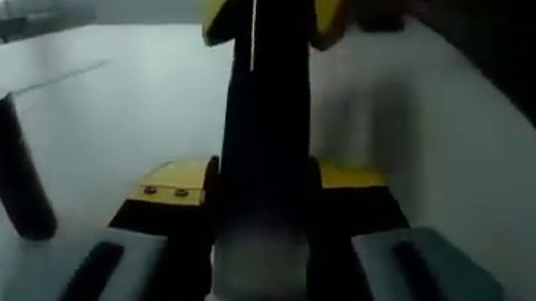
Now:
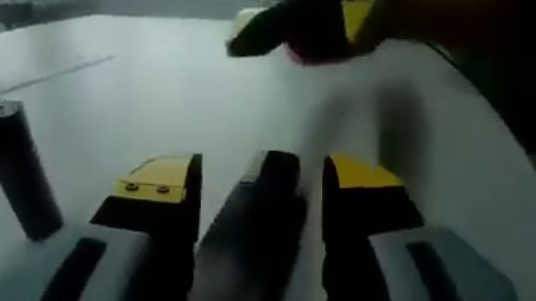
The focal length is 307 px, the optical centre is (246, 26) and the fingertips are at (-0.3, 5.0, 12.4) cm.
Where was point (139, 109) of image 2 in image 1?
[136, 109]
